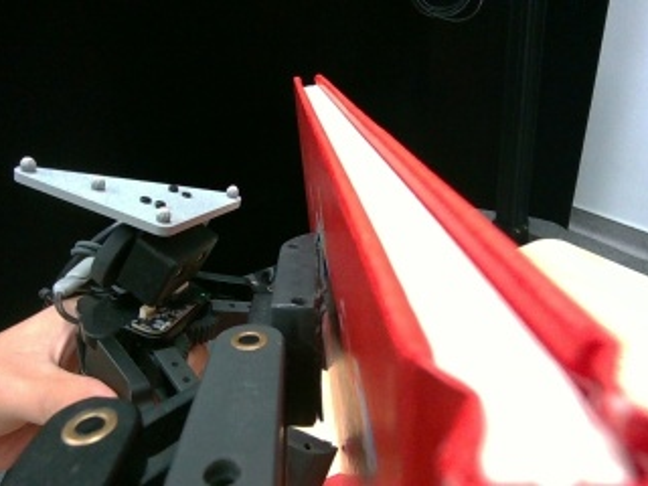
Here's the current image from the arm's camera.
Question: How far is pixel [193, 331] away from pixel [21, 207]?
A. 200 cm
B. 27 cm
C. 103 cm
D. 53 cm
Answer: C.

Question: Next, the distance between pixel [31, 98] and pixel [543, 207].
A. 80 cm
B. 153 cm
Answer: B.

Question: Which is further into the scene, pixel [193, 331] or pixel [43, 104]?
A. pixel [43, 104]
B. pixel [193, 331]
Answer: A.

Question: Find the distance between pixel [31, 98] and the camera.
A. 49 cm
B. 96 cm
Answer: B.

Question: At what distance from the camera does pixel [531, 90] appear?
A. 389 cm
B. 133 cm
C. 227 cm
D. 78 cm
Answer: B.

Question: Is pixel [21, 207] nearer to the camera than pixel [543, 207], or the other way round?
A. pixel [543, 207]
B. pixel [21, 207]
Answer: B.

